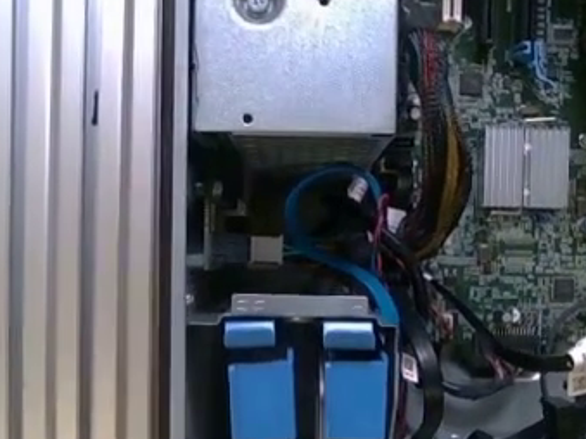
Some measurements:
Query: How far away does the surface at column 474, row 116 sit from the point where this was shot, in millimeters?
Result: 357 mm.
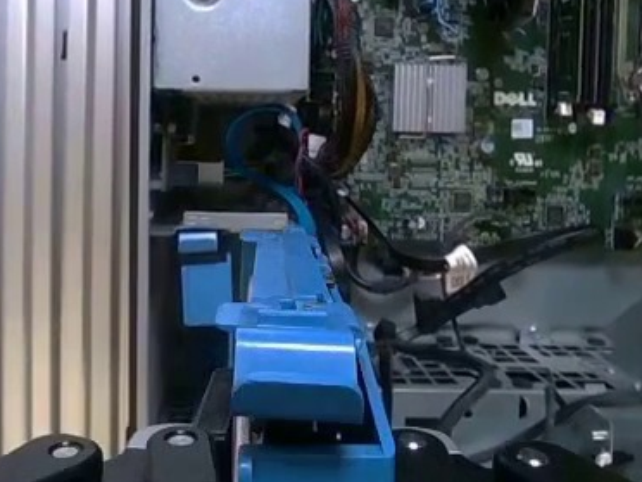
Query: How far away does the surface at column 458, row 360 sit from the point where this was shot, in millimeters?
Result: 410 mm.
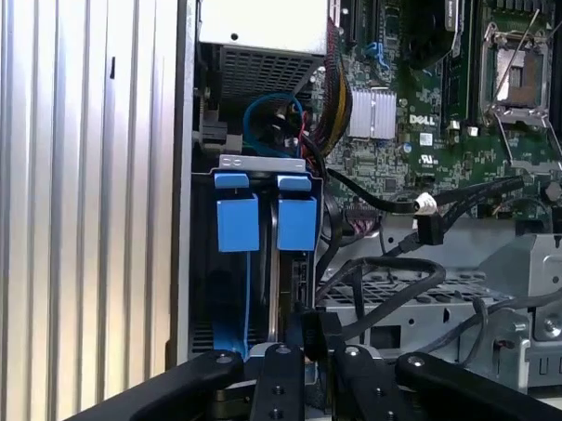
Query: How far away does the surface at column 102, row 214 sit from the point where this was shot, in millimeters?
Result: 318 mm.
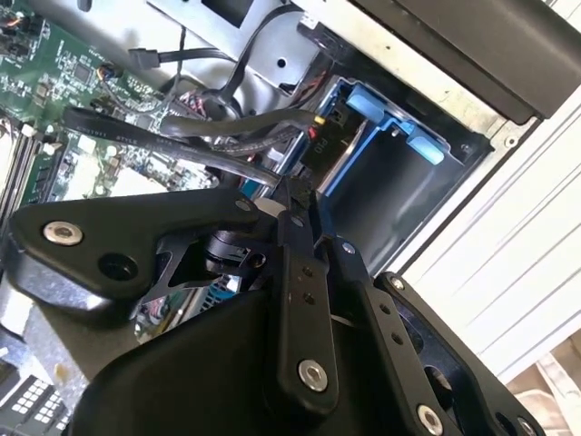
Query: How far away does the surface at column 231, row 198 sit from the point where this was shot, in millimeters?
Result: 110 mm.
